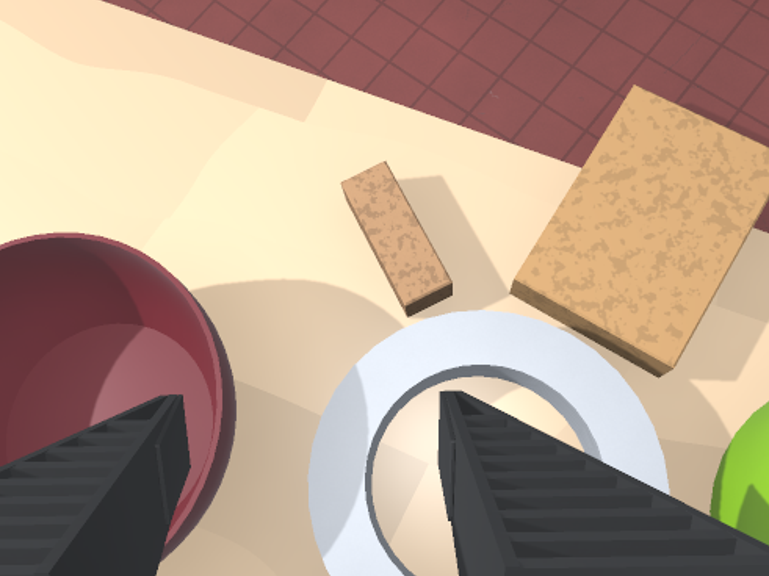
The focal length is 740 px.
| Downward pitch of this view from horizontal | 73 degrees |
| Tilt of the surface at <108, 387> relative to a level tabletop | 0 degrees |
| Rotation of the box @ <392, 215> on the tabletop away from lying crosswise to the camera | 64 degrees |
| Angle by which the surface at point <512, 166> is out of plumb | 90 degrees |
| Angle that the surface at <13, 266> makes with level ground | 84 degrees |
